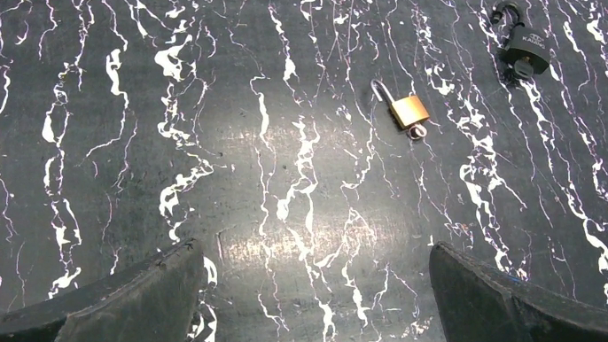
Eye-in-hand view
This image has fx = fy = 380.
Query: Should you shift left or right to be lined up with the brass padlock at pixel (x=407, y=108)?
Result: right
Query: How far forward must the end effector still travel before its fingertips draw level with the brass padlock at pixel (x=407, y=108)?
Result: 27.5 centimeters
